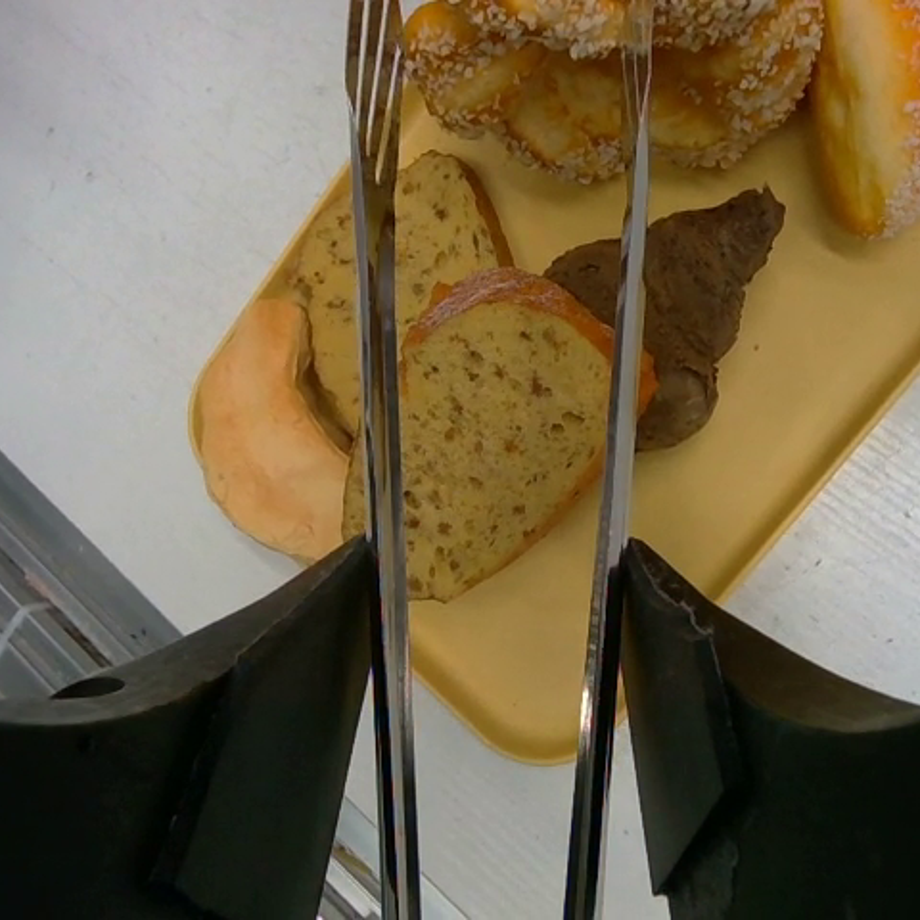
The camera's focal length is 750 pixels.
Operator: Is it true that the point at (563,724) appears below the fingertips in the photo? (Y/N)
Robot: Y
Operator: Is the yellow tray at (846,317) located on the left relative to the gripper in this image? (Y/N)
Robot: N
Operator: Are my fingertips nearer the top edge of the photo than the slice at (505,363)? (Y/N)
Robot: N
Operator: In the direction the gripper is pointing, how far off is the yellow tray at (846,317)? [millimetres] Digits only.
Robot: 126
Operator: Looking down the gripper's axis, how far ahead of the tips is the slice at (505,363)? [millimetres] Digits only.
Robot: 81
